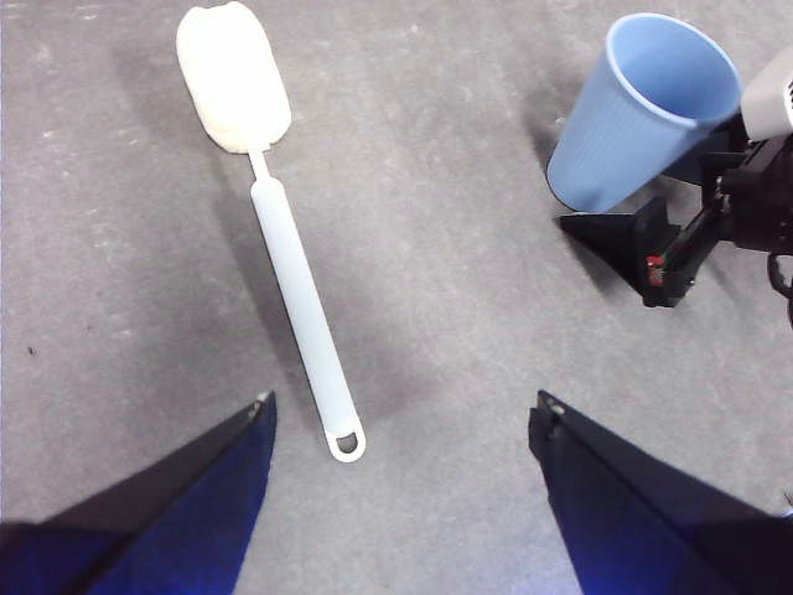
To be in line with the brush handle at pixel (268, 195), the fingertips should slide 0.08 m left.
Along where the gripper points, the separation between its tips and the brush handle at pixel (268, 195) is 0.21 m.
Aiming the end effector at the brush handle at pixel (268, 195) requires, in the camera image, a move up.
